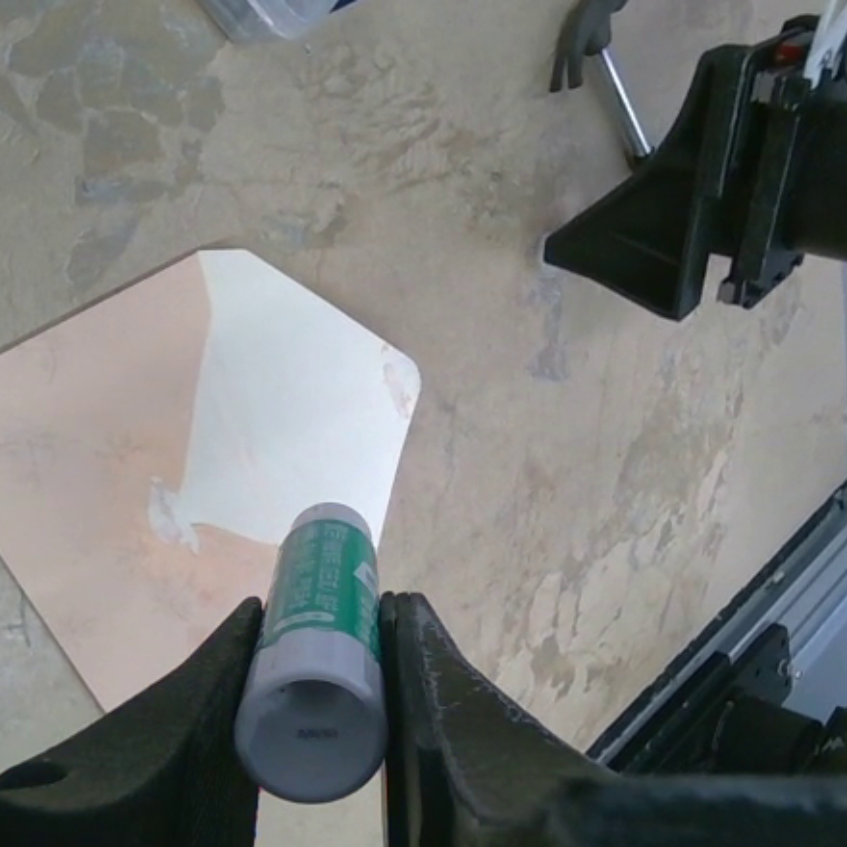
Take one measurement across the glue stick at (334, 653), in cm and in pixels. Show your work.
True span: about 1.6 cm
Endpoints: (256, 653), (380, 653)
Span in pixels = 380 - 256 = 124 px
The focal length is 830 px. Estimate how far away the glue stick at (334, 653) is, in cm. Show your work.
Depth = focal length * true span / span in pixels = 830 * 1.6 / 124 = 10.7 cm
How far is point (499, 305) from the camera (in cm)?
40.9
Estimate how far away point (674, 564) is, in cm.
55.3
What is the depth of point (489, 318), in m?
0.40
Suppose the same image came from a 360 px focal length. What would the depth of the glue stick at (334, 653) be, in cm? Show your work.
Depth = focal length * true span / span in pixels = 360 * 1.6 / 124 = 4.6 cm
